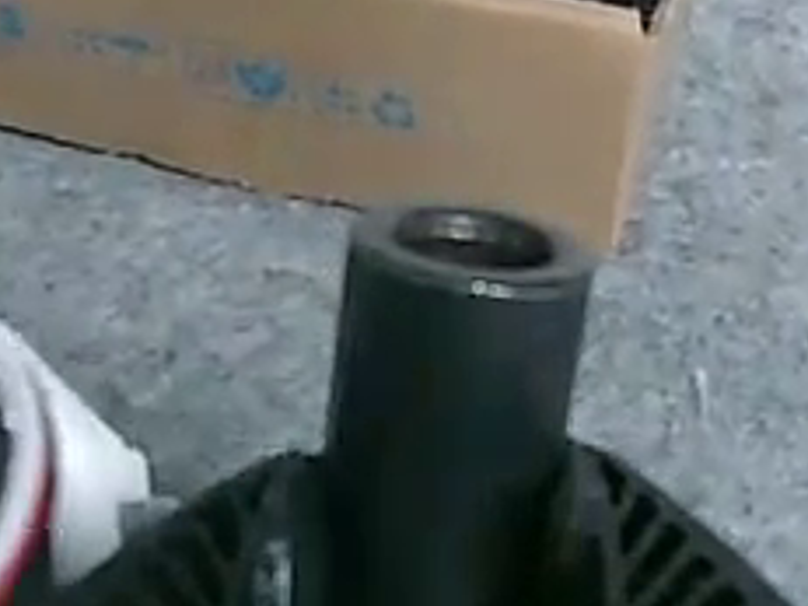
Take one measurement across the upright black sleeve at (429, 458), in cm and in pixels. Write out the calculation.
Physical size ≈ 1.9 cm
Edge pixels: (325, 443), (557, 477)
Apparent size = √((557 - 325)² + (477 - 443)²) = 234 px
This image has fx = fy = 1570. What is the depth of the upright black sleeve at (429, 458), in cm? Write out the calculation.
Depth = focal length × physical size / apparent size = 1570 × 1.9 / 234 = 12.7 cm
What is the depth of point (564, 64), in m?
0.235
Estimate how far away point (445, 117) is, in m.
0.250
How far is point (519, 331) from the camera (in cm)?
12.0
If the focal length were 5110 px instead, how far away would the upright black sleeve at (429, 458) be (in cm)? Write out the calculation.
Depth = focal length × physical size / apparent size = 5110 × 1.9 / 234 = 41.5 cm
